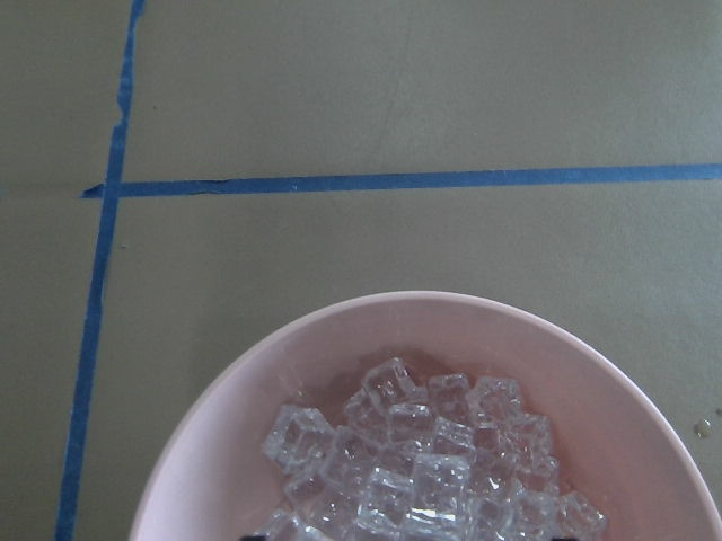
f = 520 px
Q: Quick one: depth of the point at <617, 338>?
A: 0.290 m
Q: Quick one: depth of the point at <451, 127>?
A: 0.327 m
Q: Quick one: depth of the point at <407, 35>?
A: 0.347 m
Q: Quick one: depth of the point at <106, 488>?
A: 0.277 m
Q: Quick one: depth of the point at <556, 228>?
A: 0.308 m
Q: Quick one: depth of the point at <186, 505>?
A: 0.200 m
